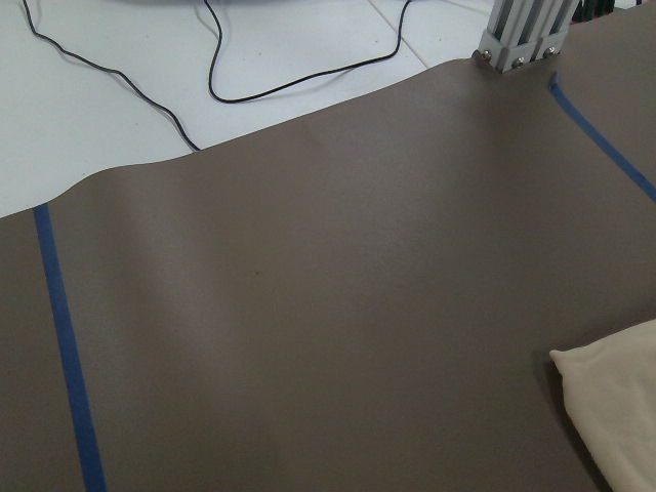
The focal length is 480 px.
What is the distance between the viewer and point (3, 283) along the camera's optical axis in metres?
0.305

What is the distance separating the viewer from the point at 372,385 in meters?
0.269

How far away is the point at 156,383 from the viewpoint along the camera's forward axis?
0.271 metres

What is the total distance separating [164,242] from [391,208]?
156mm

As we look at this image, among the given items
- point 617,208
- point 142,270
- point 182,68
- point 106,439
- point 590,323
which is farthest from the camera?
point 182,68

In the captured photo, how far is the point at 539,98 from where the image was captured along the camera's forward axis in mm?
387

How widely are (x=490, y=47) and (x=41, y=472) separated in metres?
0.424

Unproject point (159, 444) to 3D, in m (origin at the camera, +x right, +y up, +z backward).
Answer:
(-0.090, -0.105, -0.255)

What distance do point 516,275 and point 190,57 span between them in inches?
18.52

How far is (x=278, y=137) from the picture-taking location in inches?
14.49

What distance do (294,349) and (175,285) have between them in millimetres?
88

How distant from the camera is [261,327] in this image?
0.947ft

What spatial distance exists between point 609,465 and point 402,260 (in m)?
0.157

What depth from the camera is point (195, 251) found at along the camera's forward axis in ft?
1.037

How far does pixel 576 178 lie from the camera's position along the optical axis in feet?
1.131

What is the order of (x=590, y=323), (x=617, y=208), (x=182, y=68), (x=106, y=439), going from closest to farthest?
(x=106, y=439) → (x=590, y=323) → (x=617, y=208) → (x=182, y=68)

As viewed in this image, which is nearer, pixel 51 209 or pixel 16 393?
pixel 16 393

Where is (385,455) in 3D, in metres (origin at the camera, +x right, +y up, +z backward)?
(0.030, -0.108, -0.250)

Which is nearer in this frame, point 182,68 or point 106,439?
point 106,439

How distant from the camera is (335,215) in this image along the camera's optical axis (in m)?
0.330

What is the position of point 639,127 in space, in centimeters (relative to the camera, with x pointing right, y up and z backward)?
(24.2, 9.5, -37.0)

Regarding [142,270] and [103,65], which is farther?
[103,65]

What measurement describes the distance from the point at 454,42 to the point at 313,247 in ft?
1.355
